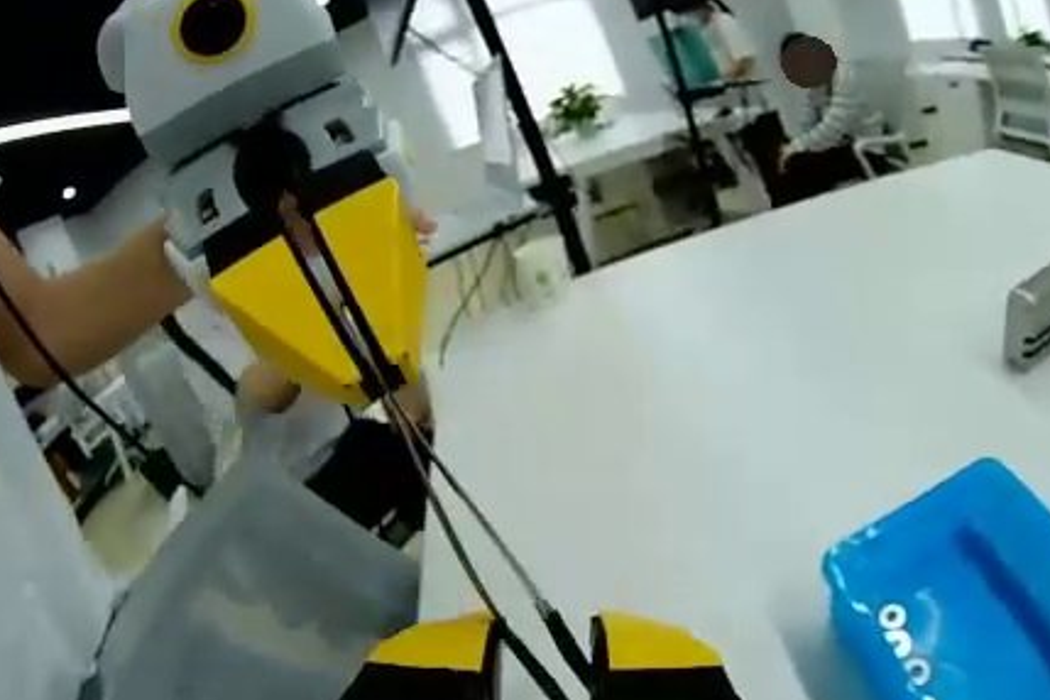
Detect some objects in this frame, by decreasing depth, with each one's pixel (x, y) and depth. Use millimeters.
1. green potted plant: [576, 108], 2938 mm
2. white office chair: [882, 81], 1723 mm

